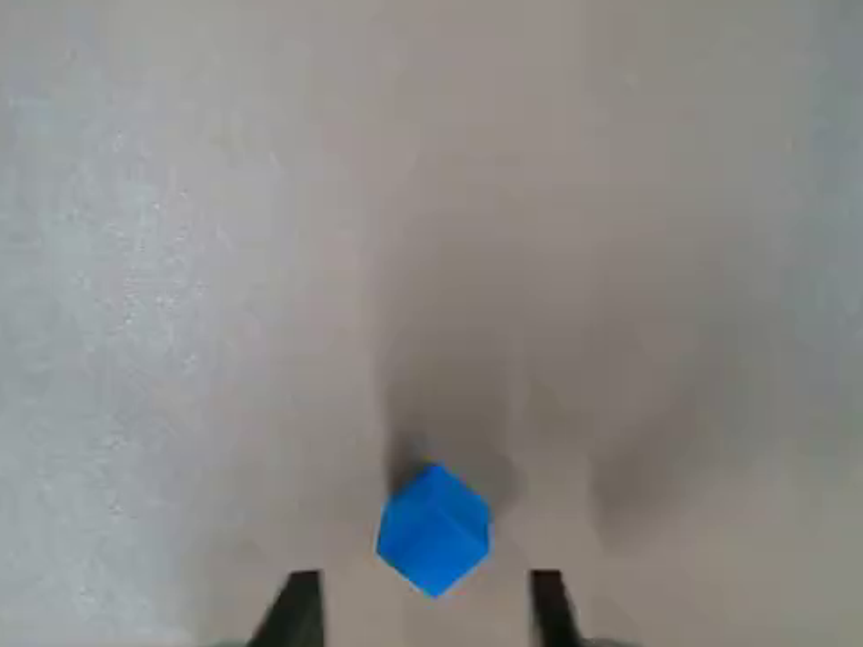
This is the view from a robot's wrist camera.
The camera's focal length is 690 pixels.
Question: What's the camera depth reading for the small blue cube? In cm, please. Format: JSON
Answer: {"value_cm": 15.7}

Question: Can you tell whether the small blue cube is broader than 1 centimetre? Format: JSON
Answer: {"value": true}

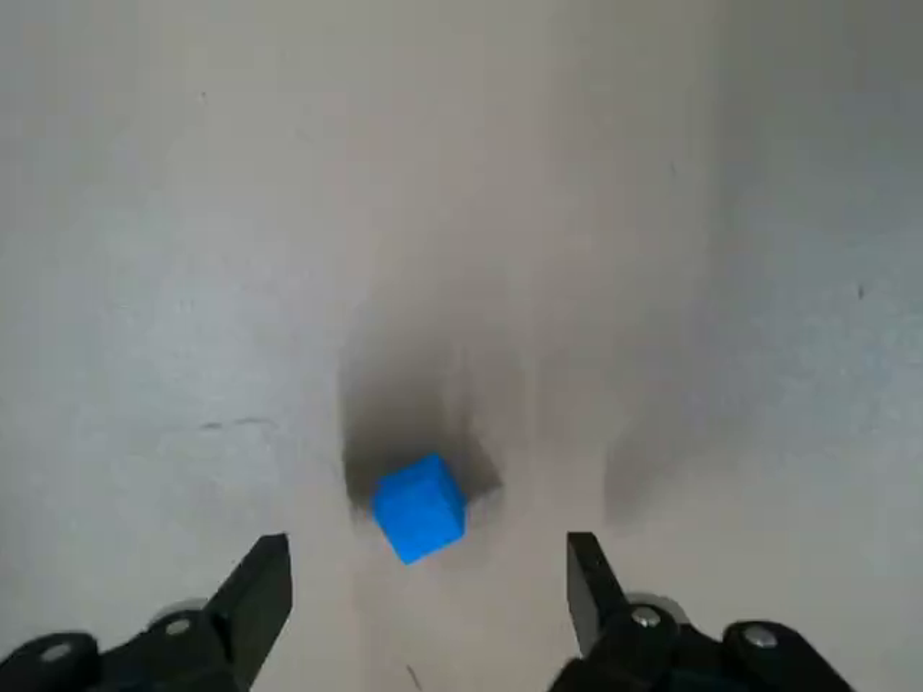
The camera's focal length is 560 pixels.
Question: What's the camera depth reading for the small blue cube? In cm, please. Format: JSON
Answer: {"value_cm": 15.4}

